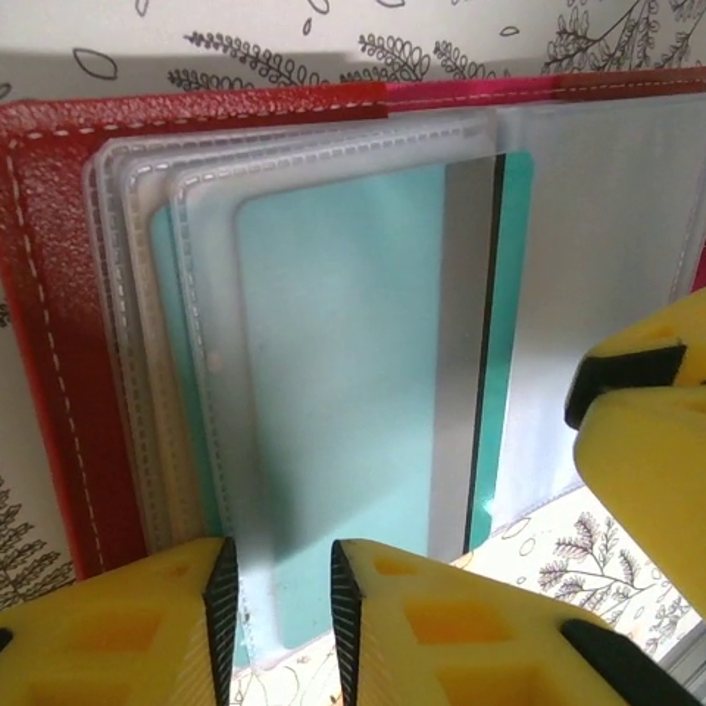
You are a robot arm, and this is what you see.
Am I supposed to move up or down in my camera frame to point at the teal card seen at (344, 353)? Go up to aim at the teal card seen at (344, 353).
What's the depth of the teal card seen at (344, 353) in this frame? Roughly 9 centimeters.
How far does the teal card seen at (344, 353) sit to either side of the jaws? Something like 1 centimeter to the right.
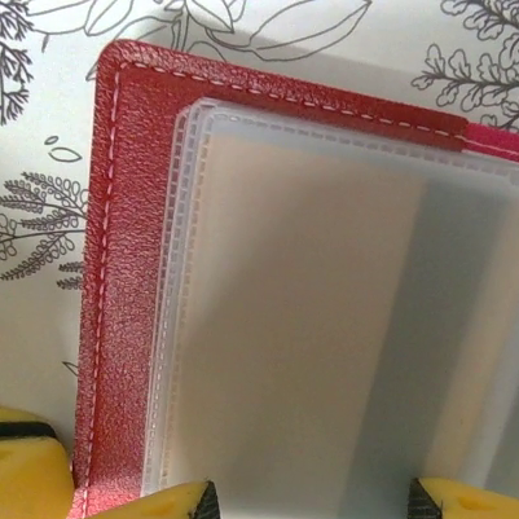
Am I supposed to move up or down in my camera frame to point at the sleeves seen at (293, 299)? Go up to aim at the sleeves seen at (293, 299).
What's the depth of the sleeves seen at (293, 299) in this frame? Roughly 8 centimeters.
How far does the card holder seen at (124, 259) sit to either side of the jaws? Something like 3 centimeters to the left.
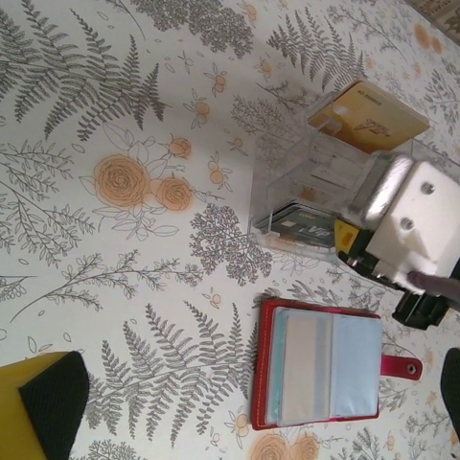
Am I supposed to move up or down in my camera frame to point at the tan card? Go up to aim at the tan card.
What's the depth of the tan card in this frame? Roughly 28 centimeters.
How far does the tan card sit to either side of the jaws? Something like 8 centimeters to the right.
